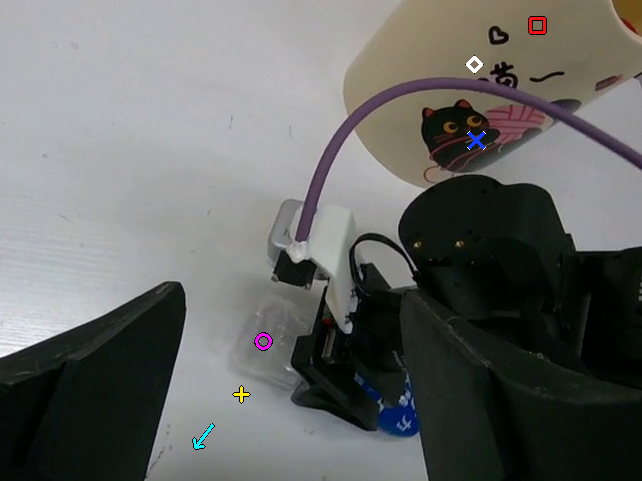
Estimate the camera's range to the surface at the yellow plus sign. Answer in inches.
Somewhere near 15.1 inches.

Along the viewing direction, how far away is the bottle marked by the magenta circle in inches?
It's 16.0 inches away.

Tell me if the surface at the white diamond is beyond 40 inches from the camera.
no

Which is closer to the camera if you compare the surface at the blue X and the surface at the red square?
The surface at the red square, it seems.

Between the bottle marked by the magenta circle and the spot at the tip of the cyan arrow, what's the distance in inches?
I'd say 3.9 inches.

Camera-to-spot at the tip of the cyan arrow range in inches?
14.0 inches or so.

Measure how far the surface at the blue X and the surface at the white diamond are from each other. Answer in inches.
That's roughly 3.3 inches.

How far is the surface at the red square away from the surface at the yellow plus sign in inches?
I'd say 14.5 inches.

